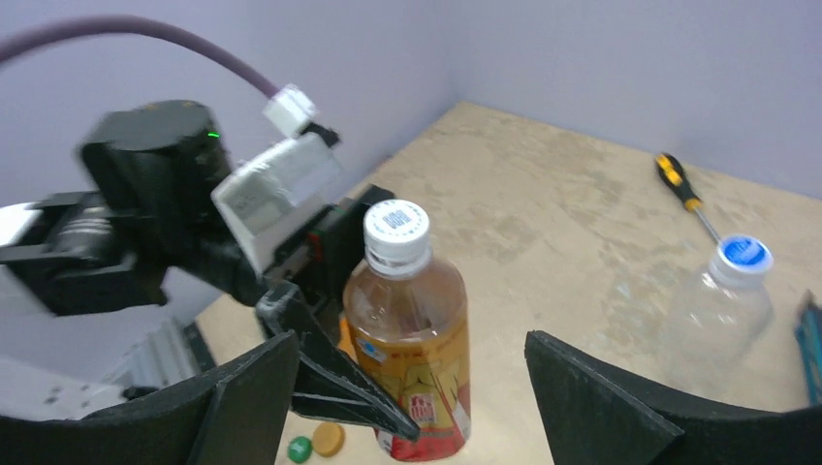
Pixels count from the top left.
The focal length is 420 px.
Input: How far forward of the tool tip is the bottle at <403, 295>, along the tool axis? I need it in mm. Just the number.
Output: 49
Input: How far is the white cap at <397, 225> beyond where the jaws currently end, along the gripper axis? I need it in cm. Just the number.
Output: 6.1
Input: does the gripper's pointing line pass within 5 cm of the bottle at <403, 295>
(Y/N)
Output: Y
